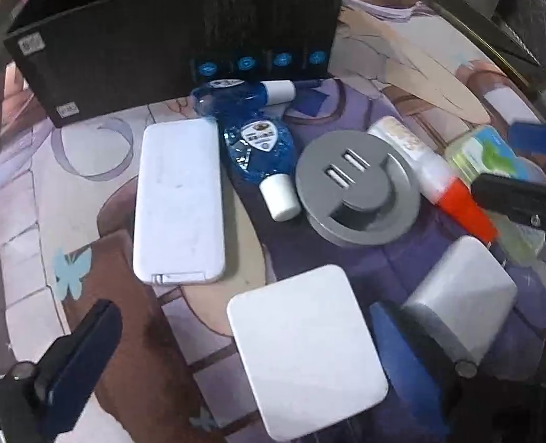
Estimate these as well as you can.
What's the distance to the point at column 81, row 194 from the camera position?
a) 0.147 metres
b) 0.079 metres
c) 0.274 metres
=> a
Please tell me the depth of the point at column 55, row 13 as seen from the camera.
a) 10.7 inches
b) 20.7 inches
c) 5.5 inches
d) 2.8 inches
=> c
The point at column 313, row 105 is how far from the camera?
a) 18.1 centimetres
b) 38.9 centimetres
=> a
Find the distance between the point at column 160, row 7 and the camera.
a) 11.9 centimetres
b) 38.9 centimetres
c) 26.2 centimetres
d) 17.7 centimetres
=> a
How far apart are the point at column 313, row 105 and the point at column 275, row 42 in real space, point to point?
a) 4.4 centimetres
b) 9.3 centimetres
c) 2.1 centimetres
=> a
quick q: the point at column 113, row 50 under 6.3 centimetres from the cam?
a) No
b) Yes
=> a
